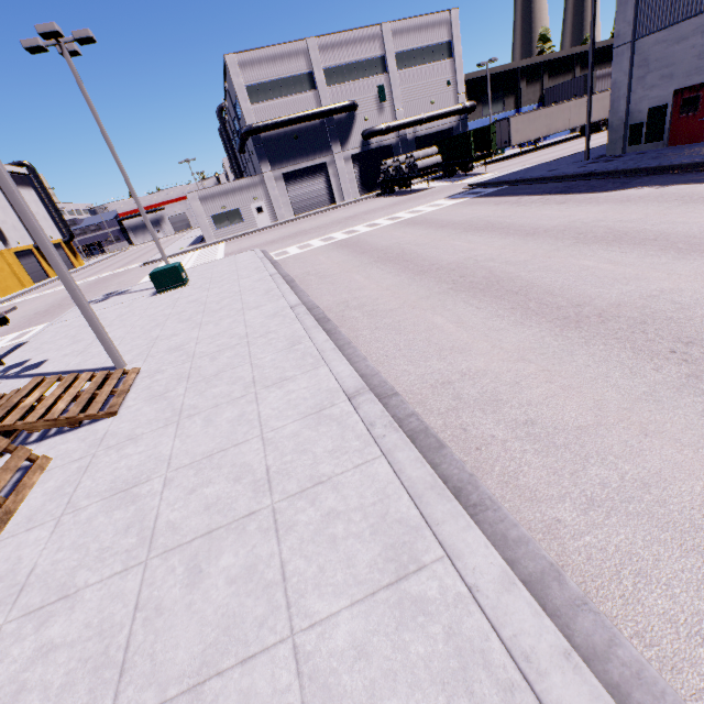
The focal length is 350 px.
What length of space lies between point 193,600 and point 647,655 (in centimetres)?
321

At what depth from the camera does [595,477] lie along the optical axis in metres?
3.25

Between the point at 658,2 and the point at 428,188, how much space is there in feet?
58.0

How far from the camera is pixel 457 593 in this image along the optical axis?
2.46 meters

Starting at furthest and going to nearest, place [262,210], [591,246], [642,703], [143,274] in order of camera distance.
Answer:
[262,210]
[143,274]
[591,246]
[642,703]

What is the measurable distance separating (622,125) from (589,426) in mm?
22877

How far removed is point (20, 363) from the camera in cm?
1140

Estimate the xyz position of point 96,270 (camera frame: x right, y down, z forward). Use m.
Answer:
(-34.26, -10.98, 47.16)

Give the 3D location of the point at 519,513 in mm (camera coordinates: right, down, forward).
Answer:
(1496, 1437, 3139)

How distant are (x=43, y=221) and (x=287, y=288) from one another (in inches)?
2688

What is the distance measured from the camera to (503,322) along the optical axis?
6.30 meters

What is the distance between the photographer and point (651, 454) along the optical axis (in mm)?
3318

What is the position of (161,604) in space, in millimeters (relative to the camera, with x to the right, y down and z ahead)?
(-1589, 2103, 2932)

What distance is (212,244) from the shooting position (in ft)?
117

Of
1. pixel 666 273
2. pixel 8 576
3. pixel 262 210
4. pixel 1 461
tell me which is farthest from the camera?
pixel 262 210

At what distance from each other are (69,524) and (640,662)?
5354mm

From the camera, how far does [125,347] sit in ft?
32.7

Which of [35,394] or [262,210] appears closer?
[35,394]

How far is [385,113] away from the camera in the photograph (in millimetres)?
38656

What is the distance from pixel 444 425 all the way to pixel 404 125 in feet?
140

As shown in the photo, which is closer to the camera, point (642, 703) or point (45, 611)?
point (642, 703)

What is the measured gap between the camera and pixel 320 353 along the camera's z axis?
6.38 meters

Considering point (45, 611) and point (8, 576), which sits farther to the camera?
point (8, 576)
